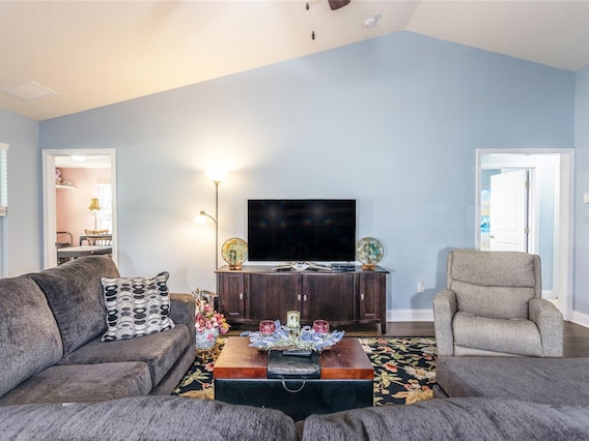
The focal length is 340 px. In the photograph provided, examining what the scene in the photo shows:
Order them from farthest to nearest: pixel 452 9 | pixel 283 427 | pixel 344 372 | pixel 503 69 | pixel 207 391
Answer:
pixel 503 69
pixel 452 9
pixel 207 391
pixel 344 372
pixel 283 427

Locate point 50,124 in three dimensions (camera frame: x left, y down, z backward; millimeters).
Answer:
(2970, -1166, -4044)

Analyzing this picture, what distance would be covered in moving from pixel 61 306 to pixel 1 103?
8.78ft

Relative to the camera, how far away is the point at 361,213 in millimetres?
4025

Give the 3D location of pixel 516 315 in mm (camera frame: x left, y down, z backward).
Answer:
(-1806, 771, -2761)

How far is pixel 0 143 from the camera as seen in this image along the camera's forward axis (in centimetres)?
345

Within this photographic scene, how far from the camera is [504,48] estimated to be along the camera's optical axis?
12.6 ft

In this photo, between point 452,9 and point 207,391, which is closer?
point 207,391

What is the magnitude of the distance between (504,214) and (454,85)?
255 centimetres

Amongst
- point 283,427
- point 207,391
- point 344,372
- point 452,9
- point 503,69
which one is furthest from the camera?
point 503,69

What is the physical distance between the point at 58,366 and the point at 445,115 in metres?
4.29

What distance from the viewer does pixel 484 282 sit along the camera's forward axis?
2.96 m

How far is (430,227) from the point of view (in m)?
4.05

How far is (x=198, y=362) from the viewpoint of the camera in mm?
2703

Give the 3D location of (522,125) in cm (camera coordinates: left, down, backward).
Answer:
(-269, -112, -403)

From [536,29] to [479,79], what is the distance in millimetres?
711

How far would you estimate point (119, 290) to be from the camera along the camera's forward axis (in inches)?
91.2

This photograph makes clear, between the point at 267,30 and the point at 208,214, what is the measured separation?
2.08 m

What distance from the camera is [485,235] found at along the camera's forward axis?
627 cm

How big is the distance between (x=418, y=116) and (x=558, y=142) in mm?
1684

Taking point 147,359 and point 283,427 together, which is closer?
point 283,427

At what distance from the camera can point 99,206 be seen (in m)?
7.34

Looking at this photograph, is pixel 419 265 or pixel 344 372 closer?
pixel 344 372
